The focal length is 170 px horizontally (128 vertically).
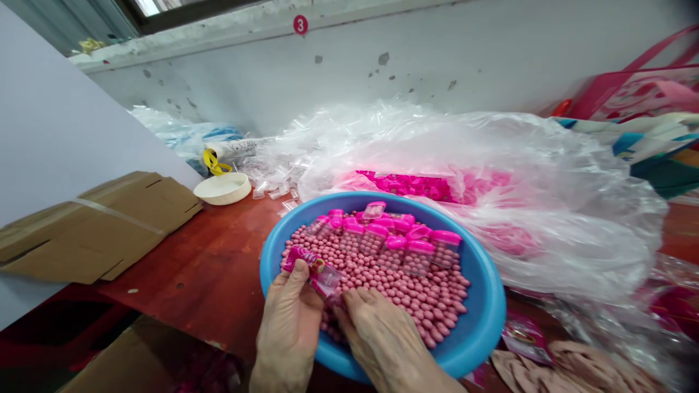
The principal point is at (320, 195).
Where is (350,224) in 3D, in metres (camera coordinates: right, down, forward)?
(0.058, 0.076, 0.336)

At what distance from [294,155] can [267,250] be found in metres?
0.439

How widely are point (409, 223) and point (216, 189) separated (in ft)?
2.071

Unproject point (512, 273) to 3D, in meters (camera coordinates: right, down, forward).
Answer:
(0.273, 0.149, 0.245)

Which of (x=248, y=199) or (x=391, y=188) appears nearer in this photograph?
(x=391, y=188)

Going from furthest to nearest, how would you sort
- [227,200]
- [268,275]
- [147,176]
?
[227,200]
[147,176]
[268,275]

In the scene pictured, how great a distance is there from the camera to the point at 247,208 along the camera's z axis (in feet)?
1.758

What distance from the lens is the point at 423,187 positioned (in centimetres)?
46.1

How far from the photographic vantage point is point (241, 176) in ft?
2.006

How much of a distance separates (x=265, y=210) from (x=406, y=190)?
1.335ft

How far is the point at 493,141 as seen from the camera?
0.287 meters

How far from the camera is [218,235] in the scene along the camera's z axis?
457mm

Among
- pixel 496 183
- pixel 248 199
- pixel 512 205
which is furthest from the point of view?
pixel 248 199

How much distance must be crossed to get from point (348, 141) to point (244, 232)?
44.4cm

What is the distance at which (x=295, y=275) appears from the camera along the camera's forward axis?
0.606 feet

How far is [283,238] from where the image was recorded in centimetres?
31.9

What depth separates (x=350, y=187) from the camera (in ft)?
1.347

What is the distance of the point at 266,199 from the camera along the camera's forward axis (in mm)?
563

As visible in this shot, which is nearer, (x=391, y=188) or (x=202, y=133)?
(x=391, y=188)

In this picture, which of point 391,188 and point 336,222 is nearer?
point 336,222

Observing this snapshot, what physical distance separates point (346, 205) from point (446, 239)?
0.632ft

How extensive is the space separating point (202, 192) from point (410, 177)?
0.687 metres

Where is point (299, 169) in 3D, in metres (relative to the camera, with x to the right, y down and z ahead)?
(-0.069, -0.113, 0.569)
